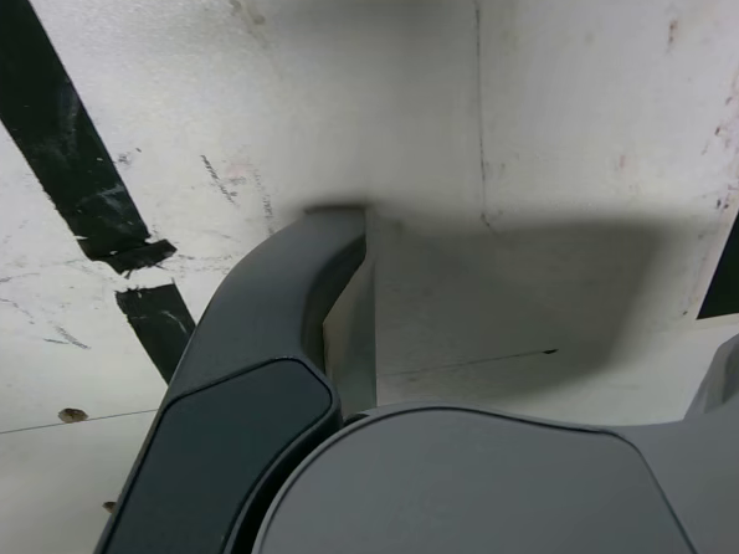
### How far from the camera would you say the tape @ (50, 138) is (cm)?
around 10.5 cm

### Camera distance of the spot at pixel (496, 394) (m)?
around 0.176 m

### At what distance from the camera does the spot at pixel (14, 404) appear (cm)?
around 15.8 cm

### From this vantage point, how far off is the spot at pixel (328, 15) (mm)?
around 95 mm

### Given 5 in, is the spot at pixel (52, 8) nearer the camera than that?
yes

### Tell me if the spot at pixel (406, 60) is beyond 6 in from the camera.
no

